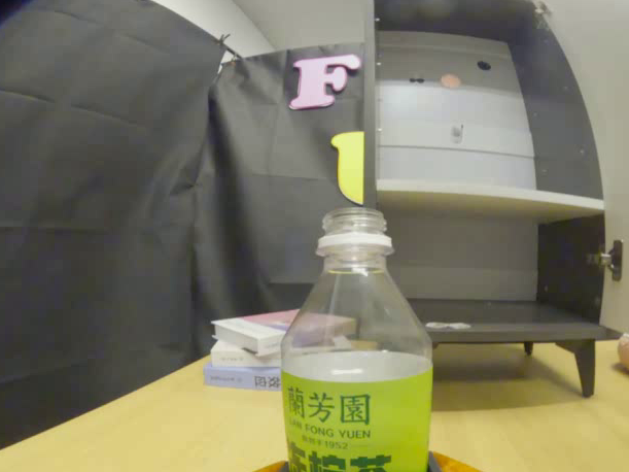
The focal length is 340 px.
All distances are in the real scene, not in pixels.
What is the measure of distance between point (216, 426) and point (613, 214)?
63.5 cm

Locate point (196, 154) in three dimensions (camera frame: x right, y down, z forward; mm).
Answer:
(-444, -359, 1150)

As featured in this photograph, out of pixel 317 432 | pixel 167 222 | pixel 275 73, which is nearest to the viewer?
pixel 317 432

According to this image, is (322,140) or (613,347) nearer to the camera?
(613,347)

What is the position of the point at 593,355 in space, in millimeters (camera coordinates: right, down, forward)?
(404, 177, 318)

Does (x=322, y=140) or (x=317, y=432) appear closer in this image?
(x=317, y=432)

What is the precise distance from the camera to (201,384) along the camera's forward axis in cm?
48.7

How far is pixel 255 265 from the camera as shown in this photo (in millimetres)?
1040

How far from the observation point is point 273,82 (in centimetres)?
125.9

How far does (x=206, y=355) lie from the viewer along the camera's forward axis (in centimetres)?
101.5

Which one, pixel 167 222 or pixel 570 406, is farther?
pixel 167 222

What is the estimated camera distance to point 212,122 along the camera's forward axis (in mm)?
1193

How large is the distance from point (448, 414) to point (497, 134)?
2.185 ft

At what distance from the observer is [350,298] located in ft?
0.365

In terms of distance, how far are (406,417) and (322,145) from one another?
1.102 metres

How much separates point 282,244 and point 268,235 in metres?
0.060

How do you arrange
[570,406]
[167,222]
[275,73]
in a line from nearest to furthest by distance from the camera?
1. [570,406]
2. [167,222]
3. [275,73]

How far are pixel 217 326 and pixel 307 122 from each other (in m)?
0.901

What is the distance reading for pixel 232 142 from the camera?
3.700 ft

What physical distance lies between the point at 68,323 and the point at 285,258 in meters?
0.671

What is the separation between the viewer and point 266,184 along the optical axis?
1086mm

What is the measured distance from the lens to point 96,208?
752 millimetres

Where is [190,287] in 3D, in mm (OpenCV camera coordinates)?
(-425, 183, 1057)
